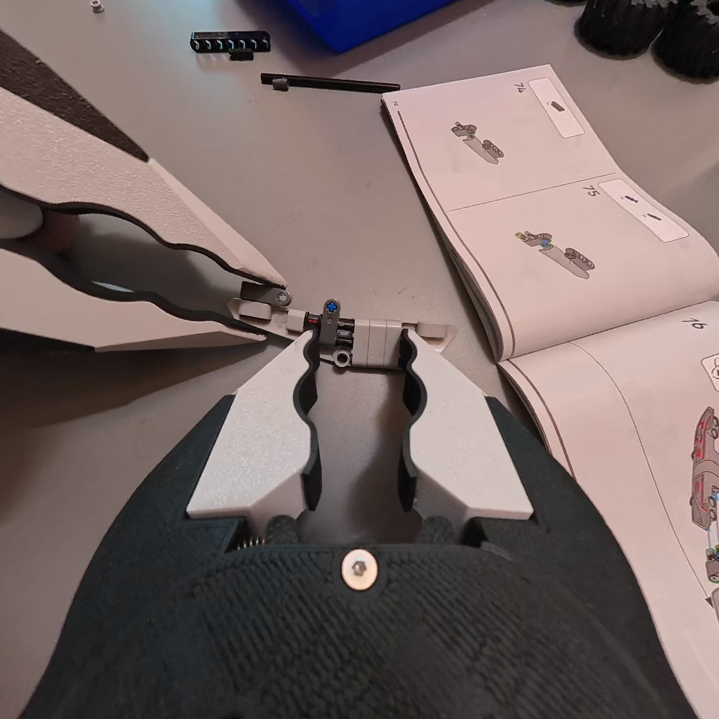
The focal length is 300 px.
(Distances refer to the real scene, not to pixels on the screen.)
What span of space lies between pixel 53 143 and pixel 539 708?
0.545 ft

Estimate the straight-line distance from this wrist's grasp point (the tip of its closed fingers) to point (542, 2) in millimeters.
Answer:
314

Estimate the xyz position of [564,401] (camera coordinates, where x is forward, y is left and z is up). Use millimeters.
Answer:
(137, -93, -19)

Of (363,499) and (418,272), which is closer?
(363,499)

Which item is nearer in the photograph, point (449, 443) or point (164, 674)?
point (164, 674)

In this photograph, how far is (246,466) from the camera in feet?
0.232

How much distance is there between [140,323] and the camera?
11.5cm

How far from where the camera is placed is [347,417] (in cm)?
14.7

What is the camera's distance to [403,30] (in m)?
0.227

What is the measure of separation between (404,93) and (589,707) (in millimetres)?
276

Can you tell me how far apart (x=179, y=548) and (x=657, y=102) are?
355 millimetres

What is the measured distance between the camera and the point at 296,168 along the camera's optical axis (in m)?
0.189

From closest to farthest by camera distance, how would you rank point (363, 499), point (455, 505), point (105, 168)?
point (455, 505), point (105, 168), point (363, 499)

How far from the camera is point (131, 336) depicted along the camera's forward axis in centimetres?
11.5

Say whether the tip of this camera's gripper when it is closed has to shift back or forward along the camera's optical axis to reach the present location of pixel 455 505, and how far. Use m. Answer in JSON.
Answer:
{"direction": "back", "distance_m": 0.089}

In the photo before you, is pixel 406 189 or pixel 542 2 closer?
pixel 406 189

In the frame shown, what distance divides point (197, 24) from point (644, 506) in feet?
1.341

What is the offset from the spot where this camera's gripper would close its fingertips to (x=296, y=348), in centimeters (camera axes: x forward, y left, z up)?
(-3.7, 2.4, -1.0)

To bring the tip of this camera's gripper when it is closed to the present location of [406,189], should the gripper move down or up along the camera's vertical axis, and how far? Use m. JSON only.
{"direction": "up", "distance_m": 0.090}

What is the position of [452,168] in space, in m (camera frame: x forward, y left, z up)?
(0.186, -0.057, 0.118)

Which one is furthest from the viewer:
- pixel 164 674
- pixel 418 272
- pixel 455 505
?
pixel 418 272

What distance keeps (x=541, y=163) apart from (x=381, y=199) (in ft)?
0.341

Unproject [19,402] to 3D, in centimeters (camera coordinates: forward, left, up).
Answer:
(14.6, 16.4, -2.1)

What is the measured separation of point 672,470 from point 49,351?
0.833 ft

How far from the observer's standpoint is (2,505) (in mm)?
133

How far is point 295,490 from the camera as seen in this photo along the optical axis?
0.069 m

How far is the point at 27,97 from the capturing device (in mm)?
86
